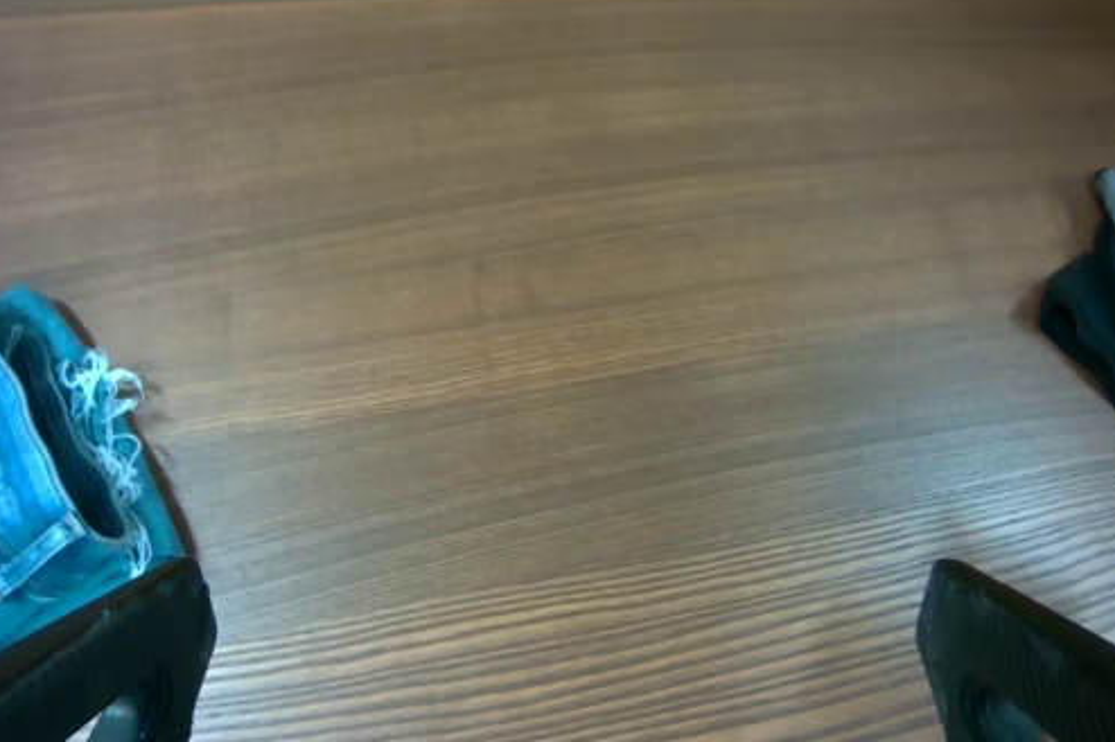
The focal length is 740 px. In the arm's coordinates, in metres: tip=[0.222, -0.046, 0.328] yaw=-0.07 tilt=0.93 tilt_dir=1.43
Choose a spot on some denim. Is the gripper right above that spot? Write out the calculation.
Denim: at (7, 519)
Where the gripper would land: (506, 681)
Error right in the picture ≈ -0.244 m
Error up in the picture ≈ 0.064 m
Picture right, in the arm's axes = (cos(yaw), sin(yaw)) = (cos(-0.07), sin(-0.07)) = (0.998, -0.070)
Picture up, in the arm's axes = (-sin(yaw), cos(yaw)) = (0.070, 0.998)
Move = error right * picture right + error up * picture up = -0.244 * (0.998, -0.070) + 0.064 * (0.070, 0.998) = (-0.239, 0.081) m
New position = tip + move = (0.222, -0.046) + (-0.239, 0.081) = (-0.017, 0.035) m
Distance to move = sqrt((-0.239)^2 + 0.081^2) = 0.252 m
Lined up (within 0.02 m)? 0.252 >= 0.02, so no
